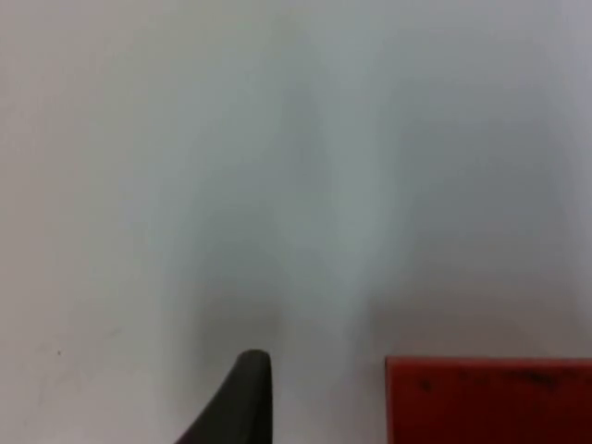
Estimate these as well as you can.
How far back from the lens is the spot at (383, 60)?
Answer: 17.1 cm
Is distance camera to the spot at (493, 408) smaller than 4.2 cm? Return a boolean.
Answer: false
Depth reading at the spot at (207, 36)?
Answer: 18.0 cm
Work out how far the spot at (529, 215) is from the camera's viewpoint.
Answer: 15.6 cm
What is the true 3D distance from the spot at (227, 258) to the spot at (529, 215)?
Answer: 8.5 cm
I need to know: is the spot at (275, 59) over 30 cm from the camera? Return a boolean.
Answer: false
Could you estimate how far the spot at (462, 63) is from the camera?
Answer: 16.8 cm
